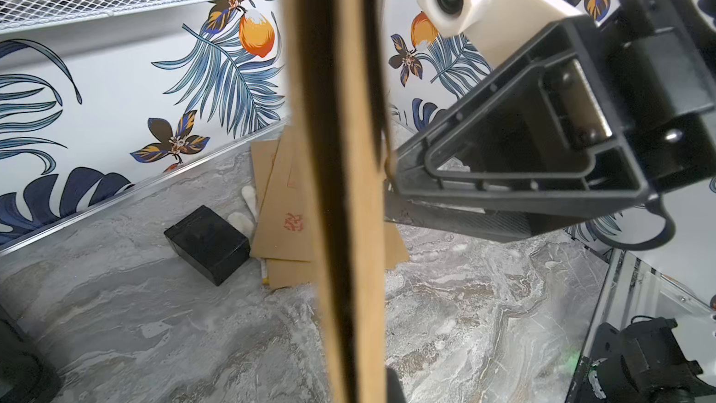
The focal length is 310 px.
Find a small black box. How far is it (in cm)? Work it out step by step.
Pixel: (211, 244)
Opposite edges: (181, 220), (238, 267)
Apparent span = sqrt((238 - 181)^2 + (267 - 220)^2) = 74 px
True span: about 10.8 cm
Distance from the camera = focal length * true span / apparent span = 310 * 10.8 / 74 = 45.2 cm
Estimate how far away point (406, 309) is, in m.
0.493
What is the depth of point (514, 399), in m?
0.438
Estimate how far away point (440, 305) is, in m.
0.507
